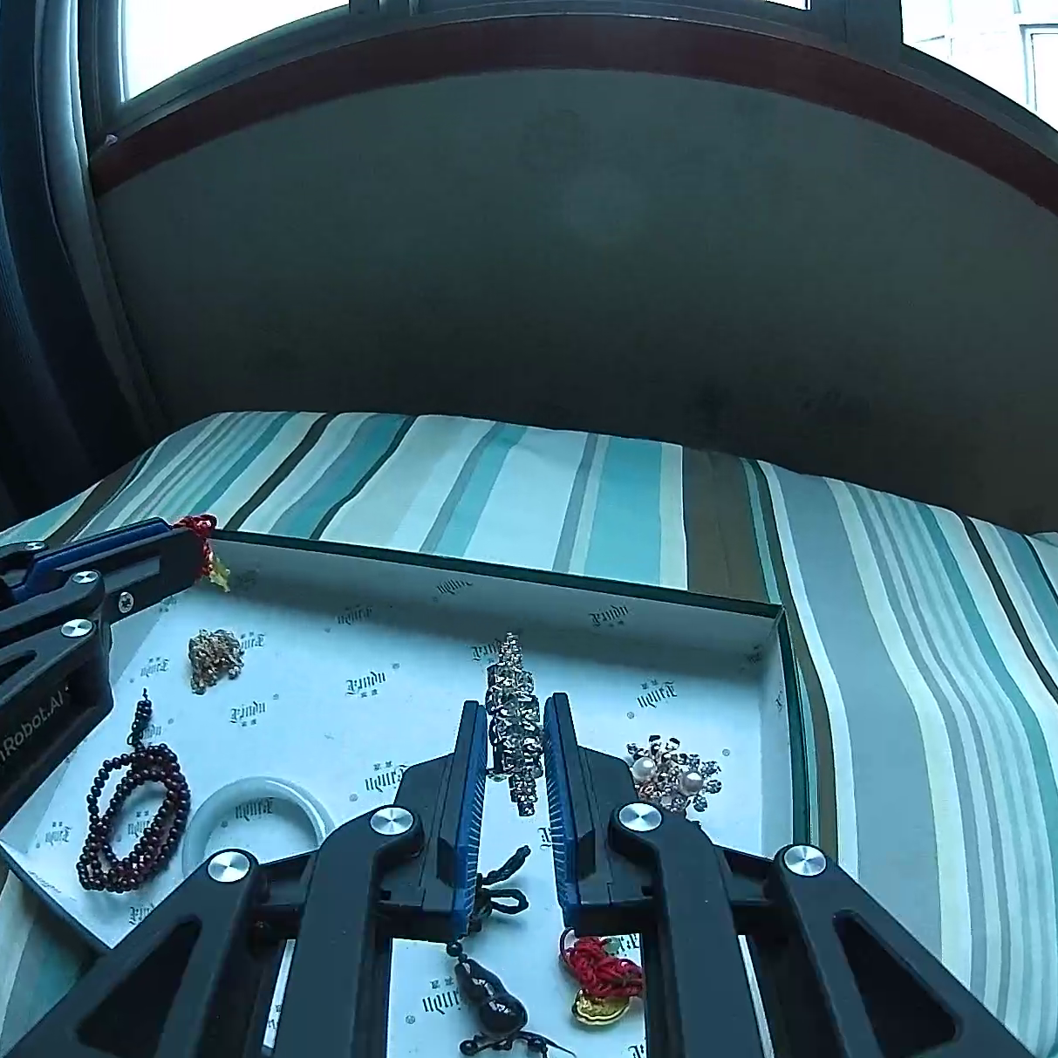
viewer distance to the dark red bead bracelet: 15 centimeters
